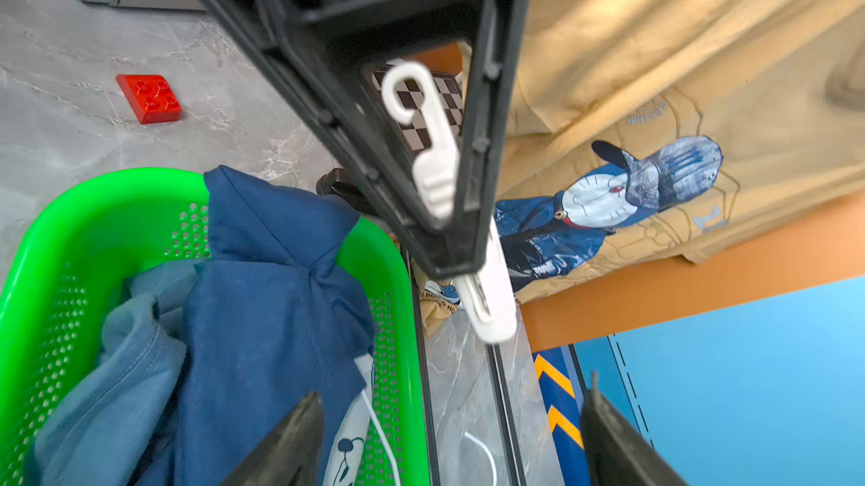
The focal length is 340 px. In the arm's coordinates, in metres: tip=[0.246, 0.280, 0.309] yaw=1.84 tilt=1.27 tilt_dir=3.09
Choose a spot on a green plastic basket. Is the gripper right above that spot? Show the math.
Green plastic basket: pixel (129, 222)
Where the gripper would land: (222, 453)
Offset right in the image ≈ -0.098 m
Offset up in the image ≈ 0.121 m
Image right, in the arm's axes = (cos(yaw), sin(yaw)) = (cos(1.84), sin(1.84)) = (-0.266, 0.964)
Image up, in the arm's axes = (-sin(yaw), cos(yaw)) = (-0.964, -0.266)
Move = offset right × image right + offset up × image up = -0.098 × (-0.266, 0.964) + 0.121 × (-0.964, -0.266) = (-0.091, -0.127) m
Target = tip + move = (0.246, 0.280) + (-0.091, -0.127) = (0.155, 0.153) m
Length of the move = √((-0.091)² + (-0.127)²) = 0.156 m
Lined up (within 0.02 m)? 0.156 ≥ 0.02, so no
